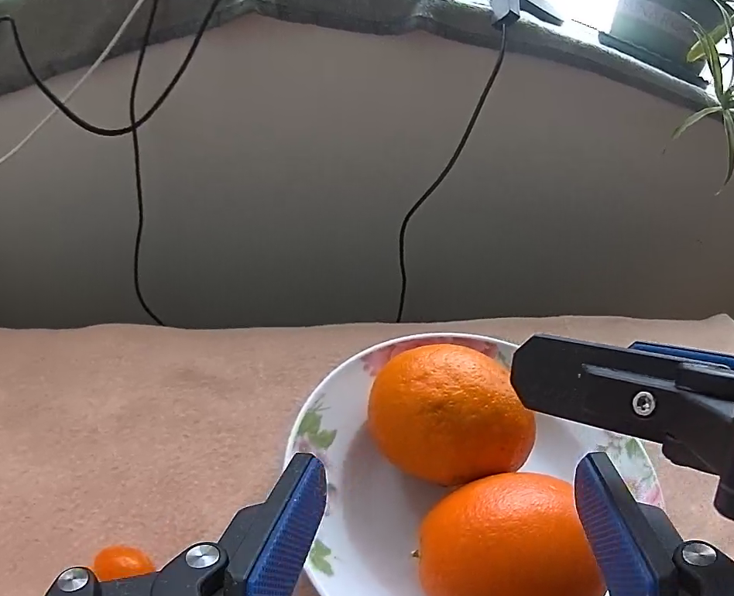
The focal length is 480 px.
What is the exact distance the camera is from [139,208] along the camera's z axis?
350 millimetres

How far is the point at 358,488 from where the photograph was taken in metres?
0.198

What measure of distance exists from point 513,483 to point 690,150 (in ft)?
1.511

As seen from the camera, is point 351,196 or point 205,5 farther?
point 351,196

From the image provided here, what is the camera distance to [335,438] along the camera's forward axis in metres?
0.206

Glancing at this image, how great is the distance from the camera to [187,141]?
0.333 meters

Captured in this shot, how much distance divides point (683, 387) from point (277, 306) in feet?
1.312

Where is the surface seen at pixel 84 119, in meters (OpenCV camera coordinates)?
(-0.221, -0.138, 0.301)

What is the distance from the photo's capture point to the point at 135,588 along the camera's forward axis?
0.229 feet

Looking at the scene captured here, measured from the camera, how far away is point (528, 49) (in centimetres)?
33.2

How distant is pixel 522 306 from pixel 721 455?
0.480 m

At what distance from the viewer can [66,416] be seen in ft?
0.686

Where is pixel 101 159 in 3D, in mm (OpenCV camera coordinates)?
(-213, -111, 324)

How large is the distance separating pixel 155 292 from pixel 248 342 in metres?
0.186

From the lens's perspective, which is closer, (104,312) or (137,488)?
(137,488)

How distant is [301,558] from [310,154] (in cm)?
31.6

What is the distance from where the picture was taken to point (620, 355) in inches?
3.68

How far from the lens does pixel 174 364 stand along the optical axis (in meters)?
0.250

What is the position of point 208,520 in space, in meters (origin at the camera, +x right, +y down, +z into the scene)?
(-0.073, 0.094, 0.184)

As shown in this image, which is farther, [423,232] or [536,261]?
[536,261]

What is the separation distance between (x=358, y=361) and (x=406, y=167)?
0.690 ft

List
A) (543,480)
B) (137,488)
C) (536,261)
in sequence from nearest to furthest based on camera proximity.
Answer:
(543,480) → (137,488) → (536,261)

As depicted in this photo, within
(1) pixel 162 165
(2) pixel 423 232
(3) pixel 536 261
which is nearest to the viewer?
(1) pixel 162 165
